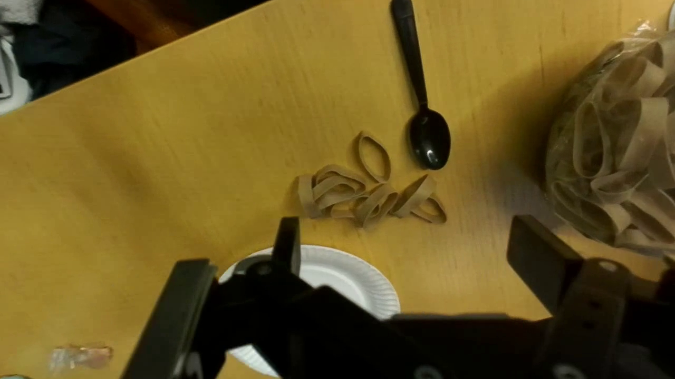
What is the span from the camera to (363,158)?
1.220 ft

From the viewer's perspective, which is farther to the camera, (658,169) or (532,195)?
(532,195)

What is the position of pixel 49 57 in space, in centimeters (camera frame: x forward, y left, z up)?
(54.7, 40.6, 18.7)

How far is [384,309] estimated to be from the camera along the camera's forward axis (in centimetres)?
46.1

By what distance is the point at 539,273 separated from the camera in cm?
13.8

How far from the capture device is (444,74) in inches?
13.17

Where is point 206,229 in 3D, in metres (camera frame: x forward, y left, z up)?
(0.413, 0.138, -0.042)

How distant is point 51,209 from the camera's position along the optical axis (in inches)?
15.65

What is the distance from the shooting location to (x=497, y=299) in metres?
0.470

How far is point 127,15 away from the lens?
430 mm

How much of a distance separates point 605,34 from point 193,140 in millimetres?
369

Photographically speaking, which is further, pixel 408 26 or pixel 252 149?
pixel 252 149

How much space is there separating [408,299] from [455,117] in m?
0.230

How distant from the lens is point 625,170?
0.252 meters

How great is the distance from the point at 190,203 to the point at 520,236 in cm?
33.1

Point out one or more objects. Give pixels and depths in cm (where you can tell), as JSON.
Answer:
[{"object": "paper plate", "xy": [348, 277], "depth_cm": 43.7}, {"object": "rubber bands", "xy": [377, 195]}]

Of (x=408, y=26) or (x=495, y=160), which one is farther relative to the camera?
(x=495, y=160)

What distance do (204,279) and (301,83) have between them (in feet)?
0.849
